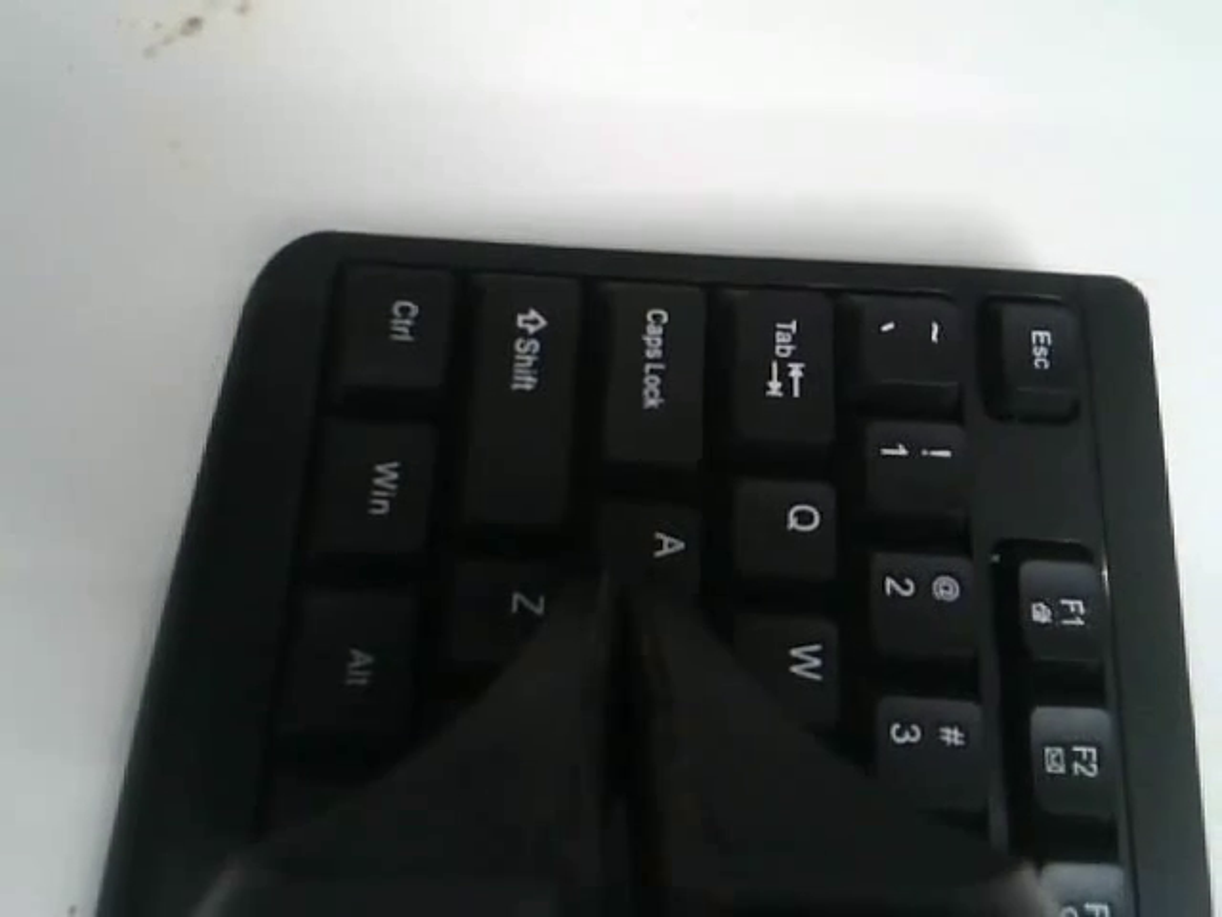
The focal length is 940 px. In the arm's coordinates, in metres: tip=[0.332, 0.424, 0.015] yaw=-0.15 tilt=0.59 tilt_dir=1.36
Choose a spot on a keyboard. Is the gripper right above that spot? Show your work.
Keyboard: at (888, 469)
Going straight down, the gripper lands at: (609, 677)
Gap right in the picture ≈ 0.038 m
Gap up in the picture ≈ 0.029 m
Picture right, in the arm's axes = (cos(yaw), sin(yaw)) = (cos(-0.15), sin(-0.15)) = (0.989, -0.149)
Picture up, in the arm's axes = (-sin(yaw), cos(yaw)) = (0.149, 0.989)
Move = gap right × picture right + gap up × picture up = 0.038 × (0.989, -0.149) + 0.029 × (0.149, 0.989) = (0.042, 0.023) m
Target = tip + move = (0.332, 0.424) + (0.042, 0.023) = (0.374, 0.447) m
Distance to move = √(0.042² + 0.023²) = 0.048 m
Lined up (within 0.02 m)? 0.048 ≥ 0.02, so no
